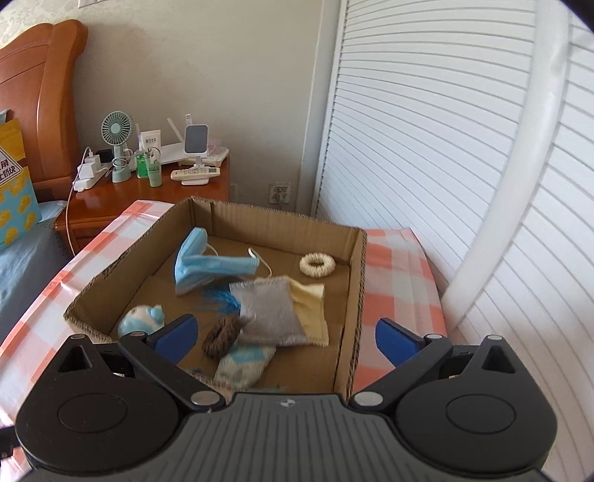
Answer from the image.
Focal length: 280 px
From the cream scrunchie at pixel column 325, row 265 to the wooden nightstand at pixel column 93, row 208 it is 59 cm.
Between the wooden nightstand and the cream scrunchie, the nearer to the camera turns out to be the cream scrunchie.
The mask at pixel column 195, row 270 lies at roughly 27 cm from the camera.
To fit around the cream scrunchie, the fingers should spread 5 cm.
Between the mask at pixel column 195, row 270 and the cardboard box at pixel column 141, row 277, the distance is 9 cm.
